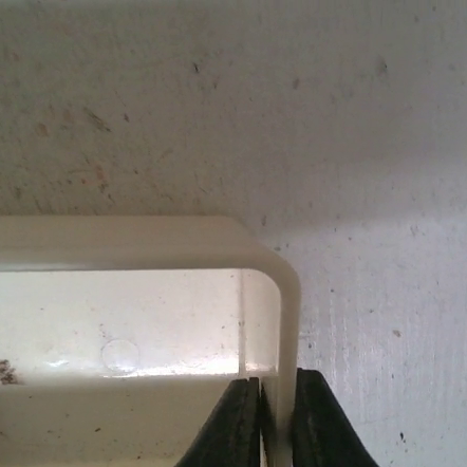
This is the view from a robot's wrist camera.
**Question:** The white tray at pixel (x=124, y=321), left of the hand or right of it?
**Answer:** left

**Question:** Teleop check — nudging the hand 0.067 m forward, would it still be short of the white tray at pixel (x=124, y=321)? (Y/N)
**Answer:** N.

